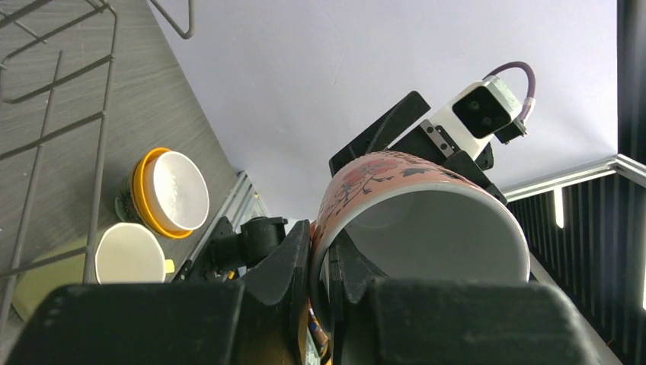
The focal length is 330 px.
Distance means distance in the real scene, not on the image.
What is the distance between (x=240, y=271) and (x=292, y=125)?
365mm

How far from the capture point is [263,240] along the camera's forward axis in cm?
57.2

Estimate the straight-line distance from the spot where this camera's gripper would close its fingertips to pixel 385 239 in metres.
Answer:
0.052

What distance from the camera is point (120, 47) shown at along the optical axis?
1.825 ft

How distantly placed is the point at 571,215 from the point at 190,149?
356.1 centimetres

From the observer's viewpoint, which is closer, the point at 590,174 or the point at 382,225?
the point at 382,225

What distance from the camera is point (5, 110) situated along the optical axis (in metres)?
0.346

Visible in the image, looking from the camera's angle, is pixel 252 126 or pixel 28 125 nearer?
pixel 28 125

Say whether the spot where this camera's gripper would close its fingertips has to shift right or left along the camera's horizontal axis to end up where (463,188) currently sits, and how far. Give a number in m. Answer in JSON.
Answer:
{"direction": "right", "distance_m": 0.050}

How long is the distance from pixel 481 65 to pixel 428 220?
0.716m

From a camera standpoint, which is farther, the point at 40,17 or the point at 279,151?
the point at 279,151

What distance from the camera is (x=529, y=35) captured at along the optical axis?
0.717 metres

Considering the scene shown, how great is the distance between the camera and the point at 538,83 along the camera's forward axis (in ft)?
2.504

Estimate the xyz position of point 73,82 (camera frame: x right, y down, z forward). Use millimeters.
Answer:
(-338, -137, 440)

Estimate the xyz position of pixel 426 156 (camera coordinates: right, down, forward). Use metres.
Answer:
(0.099, -0.026, 0.316)

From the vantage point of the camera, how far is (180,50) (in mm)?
731

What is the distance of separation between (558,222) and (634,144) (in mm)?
1295

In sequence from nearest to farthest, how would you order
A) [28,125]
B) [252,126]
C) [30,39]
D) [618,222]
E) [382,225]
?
[382,225] → [28,125] → [30,39] → [252,126] → [618,222]

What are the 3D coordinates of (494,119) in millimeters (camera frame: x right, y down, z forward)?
(152, -57, 291)

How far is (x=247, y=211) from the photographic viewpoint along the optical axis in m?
0.827

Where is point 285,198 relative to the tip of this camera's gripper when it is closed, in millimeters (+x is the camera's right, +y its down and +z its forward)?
(-101, 22, 763)

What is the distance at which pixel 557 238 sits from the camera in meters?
3.334

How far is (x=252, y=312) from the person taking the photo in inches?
1.72

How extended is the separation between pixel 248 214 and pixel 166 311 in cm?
82.3

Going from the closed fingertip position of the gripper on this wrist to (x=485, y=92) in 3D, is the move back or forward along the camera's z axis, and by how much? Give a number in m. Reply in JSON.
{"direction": "forward", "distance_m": 0.134}

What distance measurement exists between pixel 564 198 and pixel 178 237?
12.042 feet

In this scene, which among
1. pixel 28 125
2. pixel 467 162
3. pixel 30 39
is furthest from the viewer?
pixel 30 39
